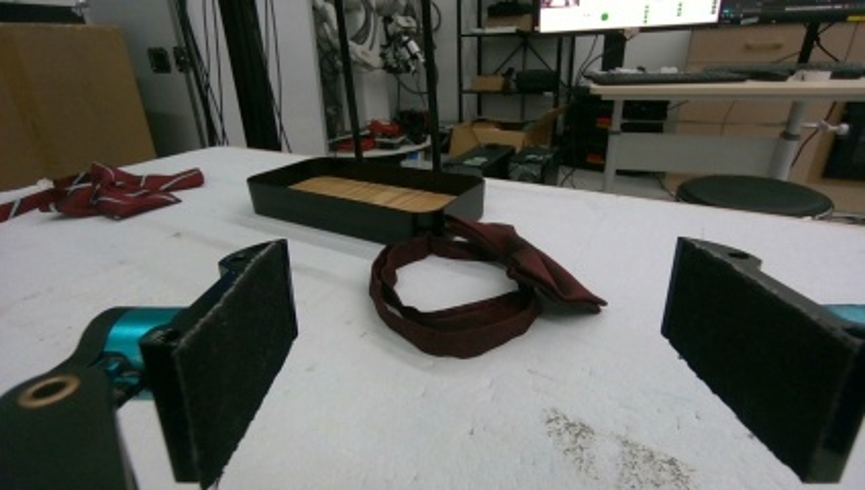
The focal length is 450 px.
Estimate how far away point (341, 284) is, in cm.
27.4
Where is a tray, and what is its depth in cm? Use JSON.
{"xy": [319, 197], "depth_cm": 34.3}
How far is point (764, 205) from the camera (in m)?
0.993
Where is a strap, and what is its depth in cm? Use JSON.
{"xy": [460, 331], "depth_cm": 20.4}
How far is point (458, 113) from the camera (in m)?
3.319
